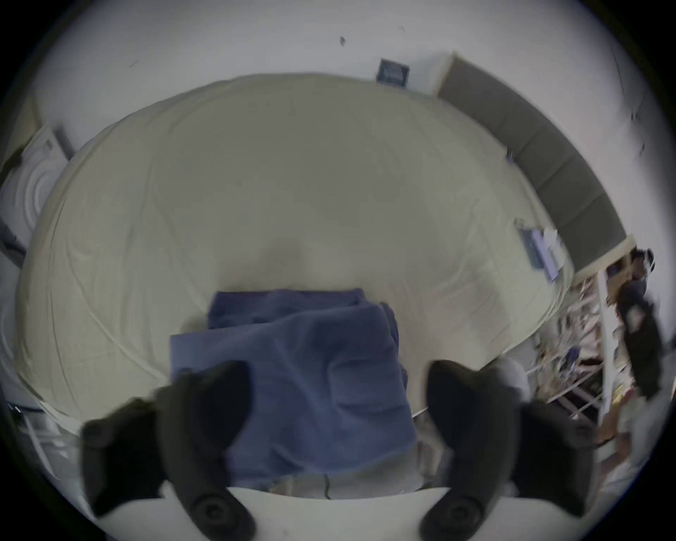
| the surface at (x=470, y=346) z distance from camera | 26.1 centimetres |
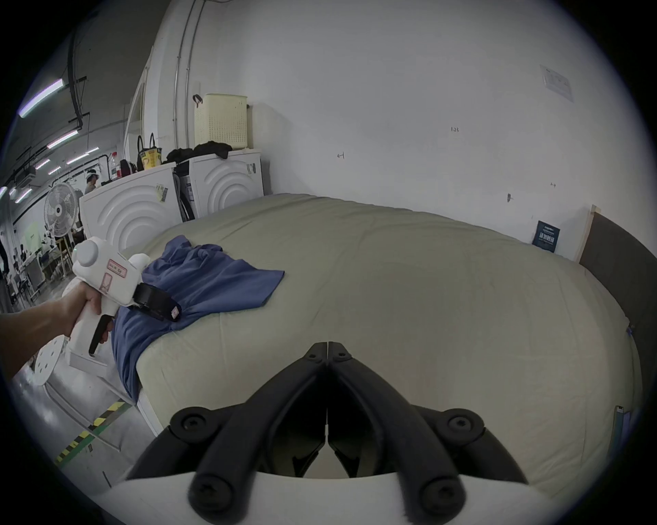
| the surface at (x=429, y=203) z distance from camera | 95.0 centimetres |
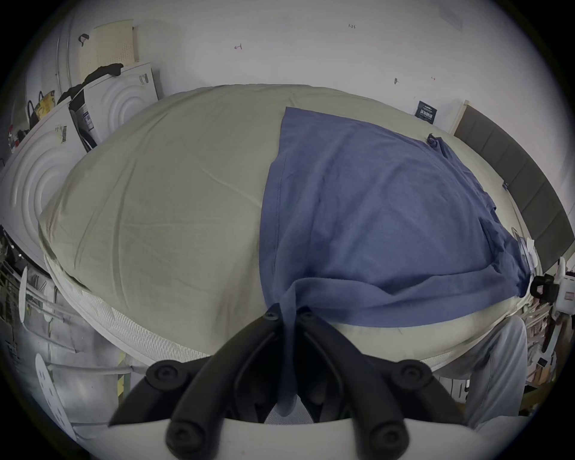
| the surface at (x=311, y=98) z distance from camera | 49.6 centimetres |
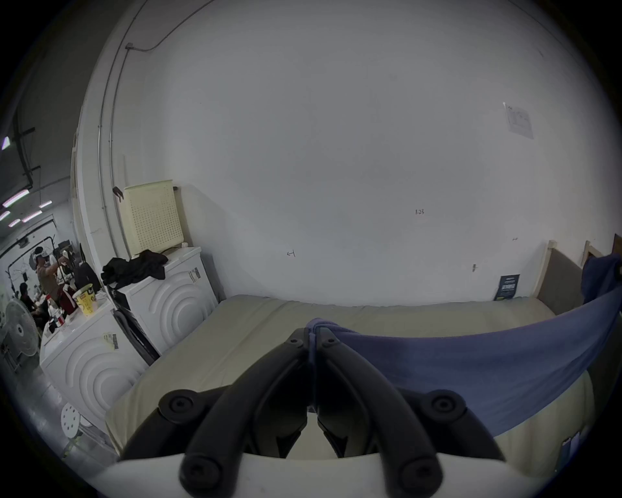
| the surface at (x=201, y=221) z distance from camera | 114.4 centimetres |
